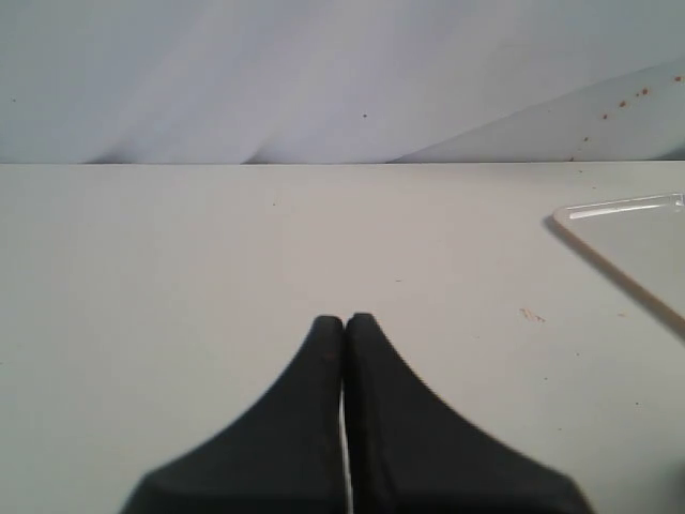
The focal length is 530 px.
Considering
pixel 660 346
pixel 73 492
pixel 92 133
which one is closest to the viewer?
pixel 73 492

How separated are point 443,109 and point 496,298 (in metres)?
0.32

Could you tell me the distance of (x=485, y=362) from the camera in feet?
1.25

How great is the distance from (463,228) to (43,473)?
419 mm

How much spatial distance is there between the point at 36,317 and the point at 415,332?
0.30 metres

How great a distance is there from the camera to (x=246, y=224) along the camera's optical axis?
0.56m

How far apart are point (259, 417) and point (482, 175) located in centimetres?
65.2

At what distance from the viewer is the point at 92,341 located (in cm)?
39.8

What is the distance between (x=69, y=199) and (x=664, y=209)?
0.68 m

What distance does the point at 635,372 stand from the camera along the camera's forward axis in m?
0.38

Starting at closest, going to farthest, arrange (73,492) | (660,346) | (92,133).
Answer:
(73,492), (660,346), (92,133)

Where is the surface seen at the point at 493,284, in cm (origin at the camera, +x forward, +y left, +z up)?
(46.8, -13.6, -4.5)

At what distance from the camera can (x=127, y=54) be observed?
24.48 inches

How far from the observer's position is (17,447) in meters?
0.32

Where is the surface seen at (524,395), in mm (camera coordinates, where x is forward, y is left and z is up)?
(355, -123, -109)

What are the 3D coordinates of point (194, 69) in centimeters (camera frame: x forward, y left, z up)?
(63.6, 17.5, 19.7)

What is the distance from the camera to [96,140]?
0.68m

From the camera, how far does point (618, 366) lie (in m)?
0.38

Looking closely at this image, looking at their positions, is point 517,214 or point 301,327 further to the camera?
point 517,214

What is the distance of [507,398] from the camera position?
352 mm

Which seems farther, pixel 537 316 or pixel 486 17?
pixel 486 17

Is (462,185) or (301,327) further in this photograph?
(462,185)

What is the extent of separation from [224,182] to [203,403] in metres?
0.36
